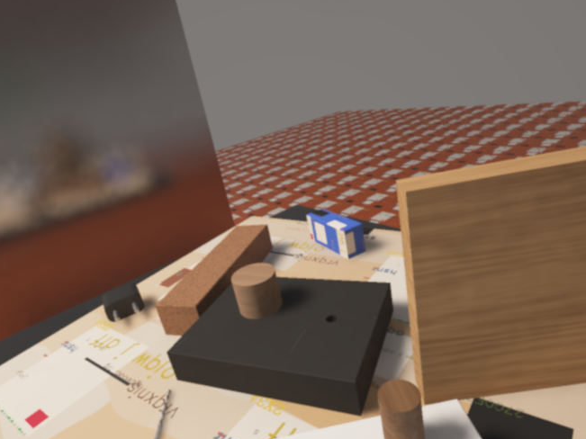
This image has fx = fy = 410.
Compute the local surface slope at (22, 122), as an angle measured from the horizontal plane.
around 90 deg
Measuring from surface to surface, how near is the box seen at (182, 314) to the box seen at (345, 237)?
around 0.049 meters
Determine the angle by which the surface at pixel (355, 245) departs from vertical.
around 0 deg
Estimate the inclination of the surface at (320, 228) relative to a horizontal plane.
around 90 deg
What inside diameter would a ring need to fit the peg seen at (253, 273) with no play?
around 0.036 meters
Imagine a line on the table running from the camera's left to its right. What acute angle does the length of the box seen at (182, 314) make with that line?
around 72 deg
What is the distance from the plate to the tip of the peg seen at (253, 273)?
around 0.031 meters
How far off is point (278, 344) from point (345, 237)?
around 0.173 meters
